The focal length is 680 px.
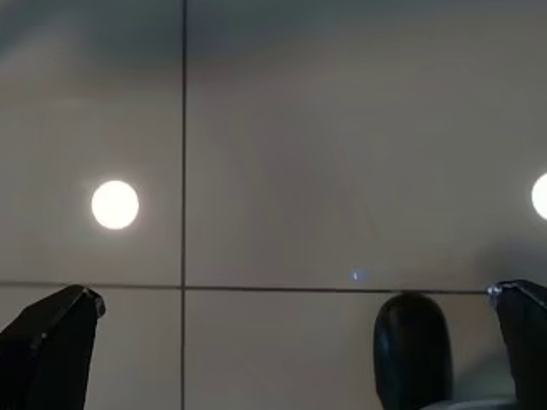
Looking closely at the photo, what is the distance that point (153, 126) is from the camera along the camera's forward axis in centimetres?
68.5

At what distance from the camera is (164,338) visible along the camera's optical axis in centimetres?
67.2

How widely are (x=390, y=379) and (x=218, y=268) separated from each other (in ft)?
0.634

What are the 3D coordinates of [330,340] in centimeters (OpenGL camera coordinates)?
(5.6, -13.1, -66.4)

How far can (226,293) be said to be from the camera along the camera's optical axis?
0.670 metres

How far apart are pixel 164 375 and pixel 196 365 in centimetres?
3.4

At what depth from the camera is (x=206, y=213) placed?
0.674 m

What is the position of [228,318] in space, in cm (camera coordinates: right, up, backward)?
(-4.4, -11.2, -66.9)

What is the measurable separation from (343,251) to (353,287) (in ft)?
0.116

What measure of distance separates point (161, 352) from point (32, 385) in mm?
610

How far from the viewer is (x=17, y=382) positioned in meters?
0.079

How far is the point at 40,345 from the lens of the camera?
84 mm

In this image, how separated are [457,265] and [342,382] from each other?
15.9 cm

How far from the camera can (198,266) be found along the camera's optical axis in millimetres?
670

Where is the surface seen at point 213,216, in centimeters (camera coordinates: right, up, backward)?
(-5.9, -1.1, -67.4)

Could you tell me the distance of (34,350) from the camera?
0.273 feet

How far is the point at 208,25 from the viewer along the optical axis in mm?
695
